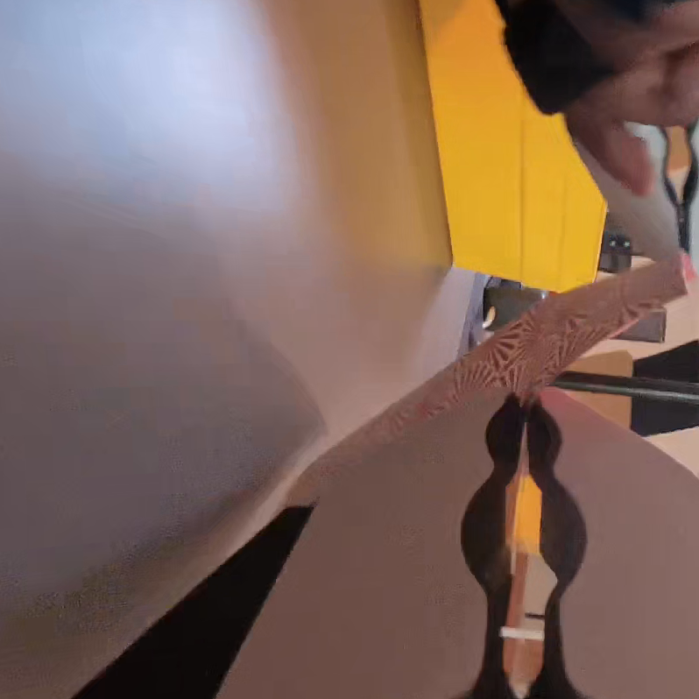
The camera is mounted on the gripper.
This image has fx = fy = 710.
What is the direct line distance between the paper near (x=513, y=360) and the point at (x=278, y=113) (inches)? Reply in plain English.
They're about 5.0 inches apart.
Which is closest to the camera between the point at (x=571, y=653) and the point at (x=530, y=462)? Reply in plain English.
The point at (x=571, y=653), by the look of it.
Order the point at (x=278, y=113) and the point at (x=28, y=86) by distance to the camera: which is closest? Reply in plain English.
The point at (x=28, y=86).
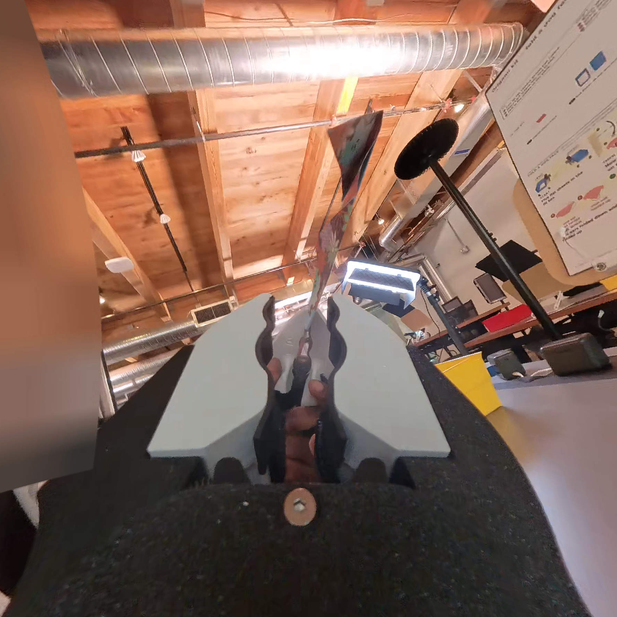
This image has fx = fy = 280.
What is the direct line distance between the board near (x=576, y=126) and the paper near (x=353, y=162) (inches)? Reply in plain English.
They're about 23.4 inches apart.
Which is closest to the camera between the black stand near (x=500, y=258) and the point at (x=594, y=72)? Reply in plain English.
The point at (x=594, y=72), by the look of it.
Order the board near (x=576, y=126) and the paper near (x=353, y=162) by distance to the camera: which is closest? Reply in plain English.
The paper.
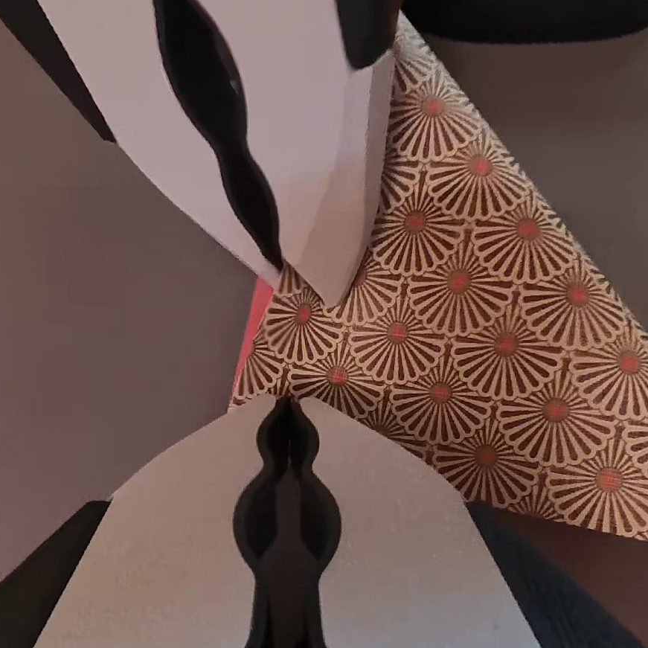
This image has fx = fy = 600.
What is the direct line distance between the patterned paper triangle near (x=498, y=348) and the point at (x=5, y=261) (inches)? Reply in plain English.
They're about 4.6 inches apart.
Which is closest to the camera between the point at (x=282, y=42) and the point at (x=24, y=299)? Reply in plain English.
The point at (x=282, y=42), by the look of it.
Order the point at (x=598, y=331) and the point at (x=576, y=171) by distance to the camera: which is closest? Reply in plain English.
The point at (x=598, y=331).
